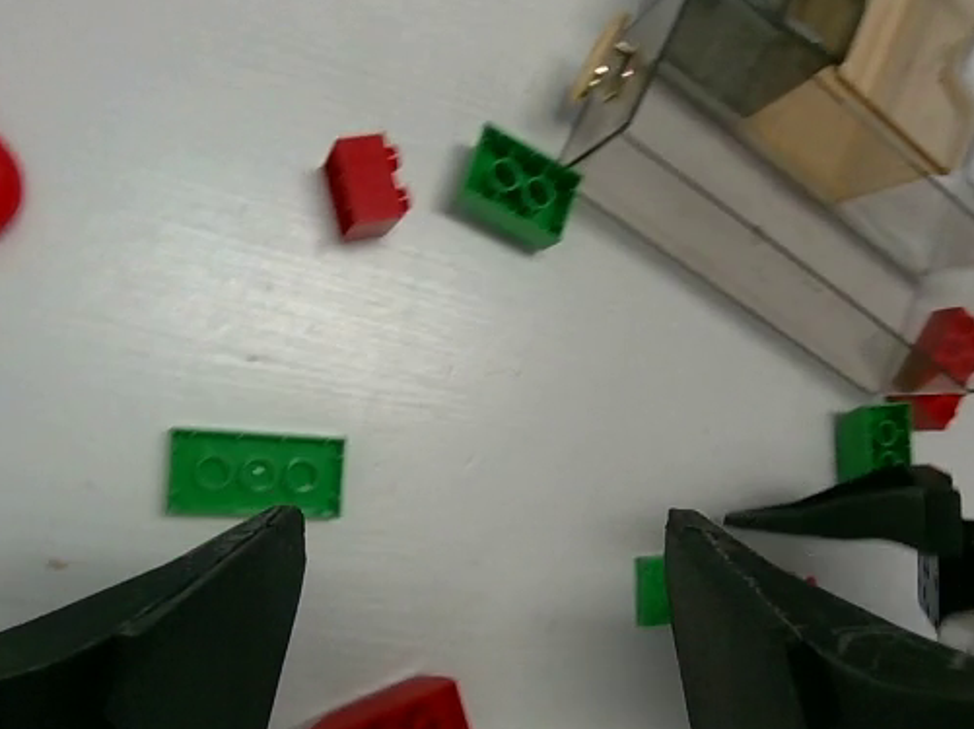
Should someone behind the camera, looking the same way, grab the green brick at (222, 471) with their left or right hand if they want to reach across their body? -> right
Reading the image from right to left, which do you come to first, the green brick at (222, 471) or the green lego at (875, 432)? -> the green lego
